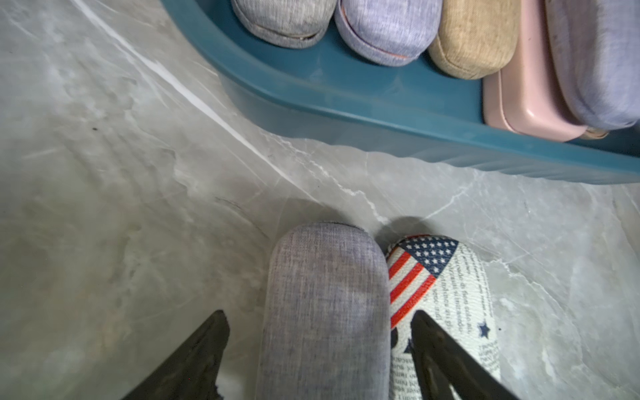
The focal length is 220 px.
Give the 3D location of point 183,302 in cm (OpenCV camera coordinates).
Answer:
(-6.9, 5.0, 11.5)

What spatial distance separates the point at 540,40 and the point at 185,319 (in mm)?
276

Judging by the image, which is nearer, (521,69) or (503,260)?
(521,69)

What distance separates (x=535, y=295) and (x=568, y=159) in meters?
0.137

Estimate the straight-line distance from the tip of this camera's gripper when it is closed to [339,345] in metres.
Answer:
0.013

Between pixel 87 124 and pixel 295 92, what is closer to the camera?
pixel 295 92

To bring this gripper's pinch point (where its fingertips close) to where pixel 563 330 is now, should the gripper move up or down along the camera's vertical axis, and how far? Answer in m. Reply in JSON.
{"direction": "down", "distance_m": 0.049}

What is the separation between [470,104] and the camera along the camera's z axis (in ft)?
0.566

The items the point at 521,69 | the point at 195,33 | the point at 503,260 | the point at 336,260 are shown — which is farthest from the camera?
the point at 503,260

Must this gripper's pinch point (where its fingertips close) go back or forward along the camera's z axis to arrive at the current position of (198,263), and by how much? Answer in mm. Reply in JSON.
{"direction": "forward", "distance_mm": 23}

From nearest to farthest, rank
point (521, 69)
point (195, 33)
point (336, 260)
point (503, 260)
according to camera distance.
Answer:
point (195, 33) → point (336, 260) → point (521, 69) → point (503, 260)

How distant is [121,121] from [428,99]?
19.1 cm

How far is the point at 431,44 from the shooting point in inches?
5.69

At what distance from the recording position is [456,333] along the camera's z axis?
0.375 ft

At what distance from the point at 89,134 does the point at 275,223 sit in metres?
0.102

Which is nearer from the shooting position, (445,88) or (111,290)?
(111,290)

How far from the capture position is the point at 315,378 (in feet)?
0.306

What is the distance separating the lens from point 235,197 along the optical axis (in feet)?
0.416

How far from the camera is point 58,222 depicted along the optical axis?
0.106 meters

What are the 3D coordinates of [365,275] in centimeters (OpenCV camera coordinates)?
(2.2, 3.4, 10.5)

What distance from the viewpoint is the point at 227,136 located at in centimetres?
12.9

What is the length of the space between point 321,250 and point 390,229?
0.066 metres

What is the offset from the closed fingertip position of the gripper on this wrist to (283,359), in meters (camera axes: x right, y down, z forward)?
(-0.015, 0.012, -0.002)

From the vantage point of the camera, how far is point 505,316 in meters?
0.166

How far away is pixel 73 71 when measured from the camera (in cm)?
11.4

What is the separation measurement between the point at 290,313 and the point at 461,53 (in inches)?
6.65

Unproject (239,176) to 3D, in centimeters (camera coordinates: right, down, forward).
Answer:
(-4.5, -1.1, 12.8)
